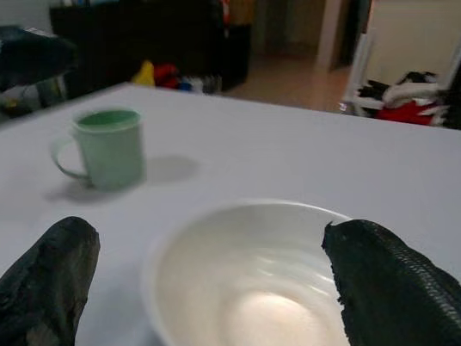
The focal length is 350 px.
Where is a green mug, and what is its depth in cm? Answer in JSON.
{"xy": [107, 135], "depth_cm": 37.7}
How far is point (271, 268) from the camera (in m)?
0.254
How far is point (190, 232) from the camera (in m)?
0.244
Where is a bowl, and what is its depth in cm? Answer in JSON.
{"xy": [241, 293], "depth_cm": 24.6}
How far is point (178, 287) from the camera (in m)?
0.220
